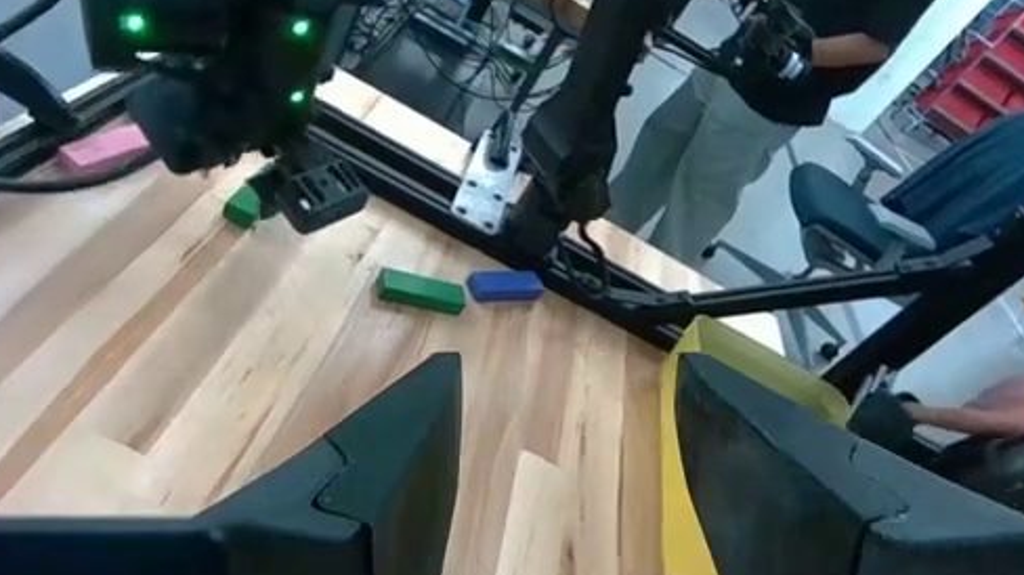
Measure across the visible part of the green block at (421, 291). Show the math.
Real size ≈ 7.8 cm
Endpoints: (376, 282), (464, 301)
Apparent size = √((464 − 376)² + (301 − 282)²) = 90 px
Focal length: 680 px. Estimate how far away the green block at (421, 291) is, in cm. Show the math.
Depth = focal length × real size ÷ apparent size = 680 × 7.8 ÷ 90 = 58.9 cm
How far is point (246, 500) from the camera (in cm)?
6.2
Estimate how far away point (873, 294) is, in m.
0.631
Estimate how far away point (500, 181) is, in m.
0.734
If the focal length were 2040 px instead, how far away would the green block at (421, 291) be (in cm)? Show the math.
Depth = focal length × real size ÷ apparent size = 2040 × 7.8 ÷ 90 = 176.8 cm
